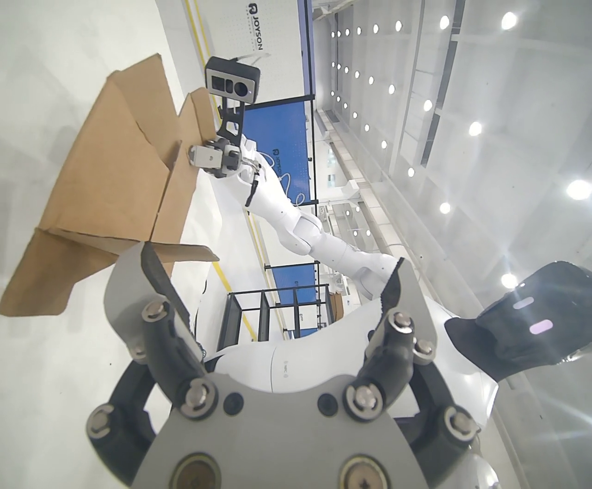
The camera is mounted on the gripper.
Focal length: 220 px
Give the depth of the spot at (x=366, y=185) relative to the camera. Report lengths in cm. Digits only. 585.7
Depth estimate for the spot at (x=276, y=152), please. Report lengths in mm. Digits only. 2955
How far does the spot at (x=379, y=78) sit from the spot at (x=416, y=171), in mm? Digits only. 2437
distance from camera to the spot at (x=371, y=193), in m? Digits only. 5.749
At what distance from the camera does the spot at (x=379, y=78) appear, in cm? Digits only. 496.1
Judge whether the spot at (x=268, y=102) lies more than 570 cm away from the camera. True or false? False.
